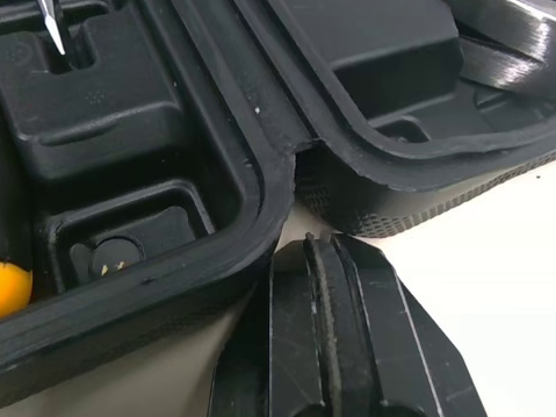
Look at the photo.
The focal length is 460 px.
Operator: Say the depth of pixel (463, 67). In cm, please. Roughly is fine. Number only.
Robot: 12
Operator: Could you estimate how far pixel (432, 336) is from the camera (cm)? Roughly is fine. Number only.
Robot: 7
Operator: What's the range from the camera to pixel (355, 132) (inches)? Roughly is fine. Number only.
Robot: 3
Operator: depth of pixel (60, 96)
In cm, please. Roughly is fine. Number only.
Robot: 8
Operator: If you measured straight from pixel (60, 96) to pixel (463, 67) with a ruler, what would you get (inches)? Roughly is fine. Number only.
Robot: 4
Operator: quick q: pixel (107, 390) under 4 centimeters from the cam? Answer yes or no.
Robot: no
